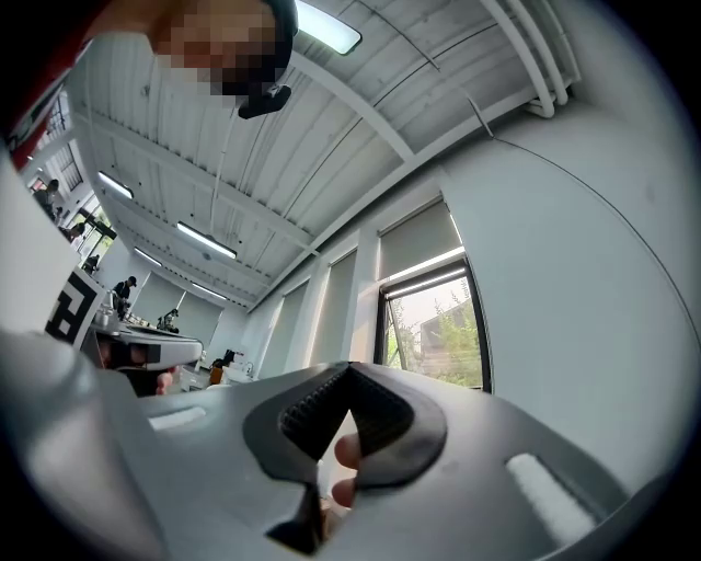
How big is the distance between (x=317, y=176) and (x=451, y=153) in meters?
1.278

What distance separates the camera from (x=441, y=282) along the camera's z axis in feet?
3.440

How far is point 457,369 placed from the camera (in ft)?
3.082

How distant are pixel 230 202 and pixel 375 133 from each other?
1808 millimetres

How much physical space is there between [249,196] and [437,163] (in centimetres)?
215.1

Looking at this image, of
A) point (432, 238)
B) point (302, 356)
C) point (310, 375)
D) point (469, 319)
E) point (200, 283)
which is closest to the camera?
point (310, 375)

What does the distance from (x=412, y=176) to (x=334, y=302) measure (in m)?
1.484

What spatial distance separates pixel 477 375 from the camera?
83.8 cm

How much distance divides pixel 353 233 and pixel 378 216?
0.348m

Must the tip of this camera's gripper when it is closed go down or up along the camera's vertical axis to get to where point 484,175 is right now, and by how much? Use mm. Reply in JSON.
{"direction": "up", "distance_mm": 682}

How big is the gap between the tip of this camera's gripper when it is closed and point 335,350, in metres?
1.441

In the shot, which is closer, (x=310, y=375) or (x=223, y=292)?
(x=310, y=375)

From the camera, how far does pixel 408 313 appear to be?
127.0 centimetres

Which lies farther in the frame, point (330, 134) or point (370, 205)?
point (370, 205)

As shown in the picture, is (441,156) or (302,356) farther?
(302,356)

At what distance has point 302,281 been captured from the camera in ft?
8.971

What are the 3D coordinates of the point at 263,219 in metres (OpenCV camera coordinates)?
(-1.095, -0.781, 1.898)

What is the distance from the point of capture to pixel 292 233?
6.962 ft

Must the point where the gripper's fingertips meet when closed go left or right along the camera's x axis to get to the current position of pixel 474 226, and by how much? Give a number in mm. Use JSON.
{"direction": "right", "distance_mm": 622}

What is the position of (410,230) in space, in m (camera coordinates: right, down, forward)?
(0.519, -0.437, 1.353)

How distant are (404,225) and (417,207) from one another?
19.7cm

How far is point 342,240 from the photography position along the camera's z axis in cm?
186.9

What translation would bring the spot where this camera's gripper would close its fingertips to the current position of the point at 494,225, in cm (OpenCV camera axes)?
(67.5, -31.2, 49.7)

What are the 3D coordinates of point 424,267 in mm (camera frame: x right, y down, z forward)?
(534, -96, 1129)

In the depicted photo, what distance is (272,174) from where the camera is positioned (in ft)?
5.094

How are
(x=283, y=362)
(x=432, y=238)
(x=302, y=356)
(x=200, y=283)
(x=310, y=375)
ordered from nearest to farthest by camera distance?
(x=310, y=375) → (x=432, y=238) → (x=302, y=356) → (x=283, y=362) → (x=200, y=283)

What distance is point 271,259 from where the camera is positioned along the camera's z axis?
9.546 ft
